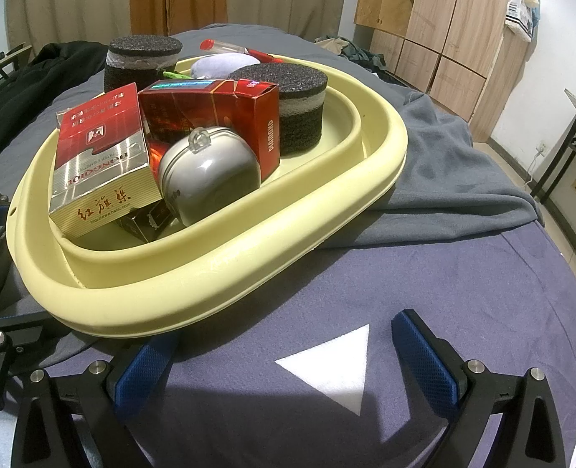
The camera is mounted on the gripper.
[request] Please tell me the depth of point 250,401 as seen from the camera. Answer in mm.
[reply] Around 97 millimeters.
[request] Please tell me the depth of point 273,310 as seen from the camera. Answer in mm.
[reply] Around 127 millimeters.
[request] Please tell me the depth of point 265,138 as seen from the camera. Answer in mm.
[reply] Around 136 millimeters.
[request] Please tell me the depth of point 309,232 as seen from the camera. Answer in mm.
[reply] Around 96 millimeters.
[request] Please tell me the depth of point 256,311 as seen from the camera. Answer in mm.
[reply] Around 126 millimeters.
